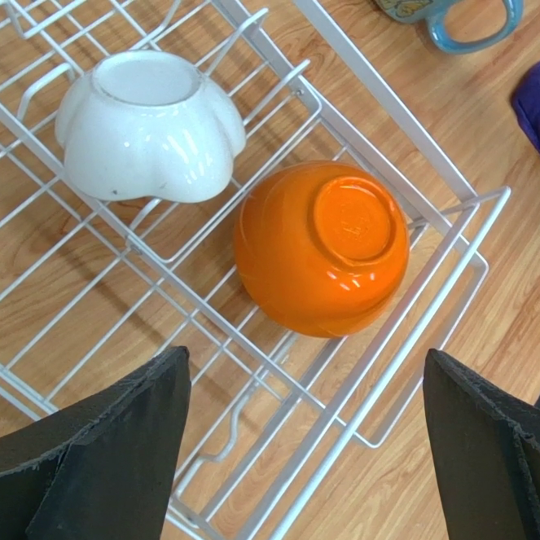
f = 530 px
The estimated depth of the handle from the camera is 19 in.
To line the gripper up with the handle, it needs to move 5 in right.
